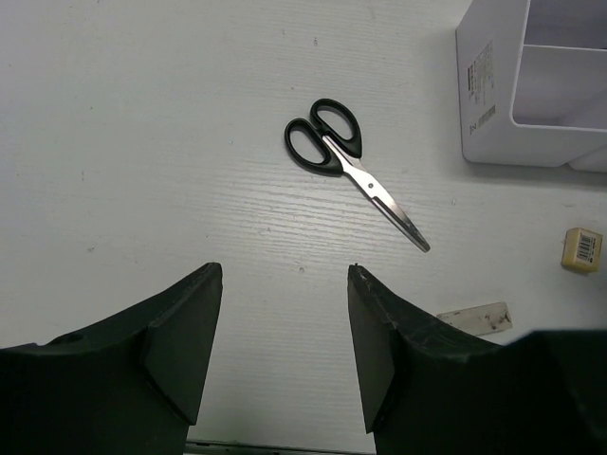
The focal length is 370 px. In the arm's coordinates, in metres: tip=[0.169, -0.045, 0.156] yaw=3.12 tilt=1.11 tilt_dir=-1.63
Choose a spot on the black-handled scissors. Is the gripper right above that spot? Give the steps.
Black-handled scissors: at (342, 154)
Spot straight below the gripper: (275, 294)
Offset right in the picture ≈ 0.055 m
Offset up in the picture ≈ 0.119 m
Picture right, in the arm's axes = (cos(yaw), sin(yaw)) = (cos(3.12), sin(3.12)) = (-1.000, 0.022)
Picture up, in the arm's axes = (-sin(yaw), cos(yaw)) = (-0.022, -1.000)
Move = offset right × picture right + offset up × picture up = 0.055 × (-1.000, 0.022) + 0.119 × (-0.022, -1.000) = (-0.058, -0.118) m
Target = tip + move = (0.169, -0.045) + (-0.058, -0.118) = (0.111, -0.163) m
Length of the move = √((-0.058)² + (-0.118)²) = 0.131 m
Lined up (within 0.02 m)? 0.131 ≥ 0.02, so no
